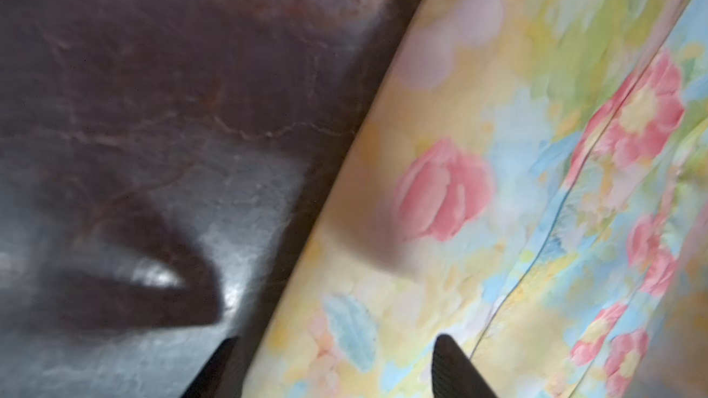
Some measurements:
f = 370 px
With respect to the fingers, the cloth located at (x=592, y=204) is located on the right.
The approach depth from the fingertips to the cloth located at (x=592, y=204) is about 6.3 centimetres.
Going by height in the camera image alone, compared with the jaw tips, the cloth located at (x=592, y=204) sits higher.
